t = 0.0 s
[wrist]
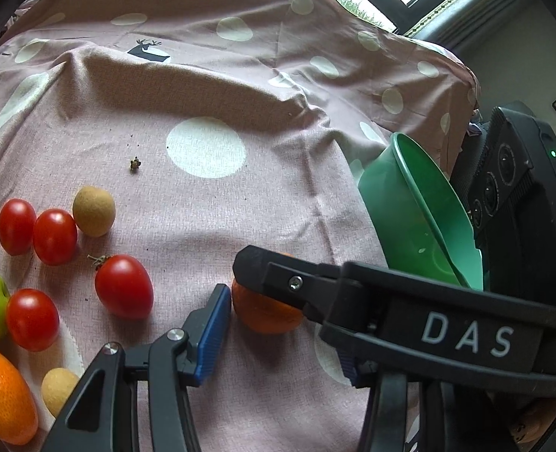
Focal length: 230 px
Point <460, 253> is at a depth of 0.242 metres.
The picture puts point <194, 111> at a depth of 0.177 metres.
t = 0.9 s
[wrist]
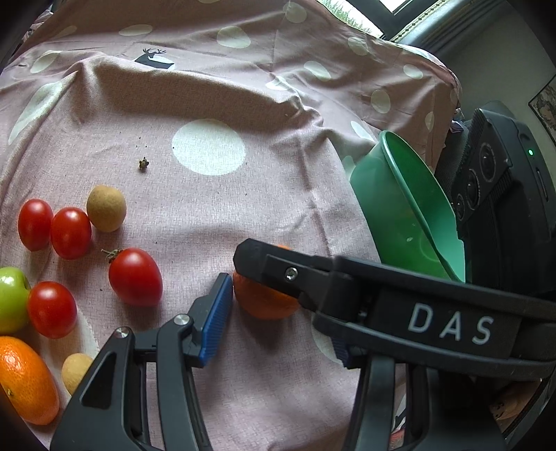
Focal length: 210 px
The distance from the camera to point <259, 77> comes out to 0.274 metres.
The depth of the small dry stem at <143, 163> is 0.124 metres.
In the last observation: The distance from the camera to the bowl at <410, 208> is 0.140 metres.
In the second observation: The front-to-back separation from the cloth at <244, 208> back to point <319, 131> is 0.048 metres.
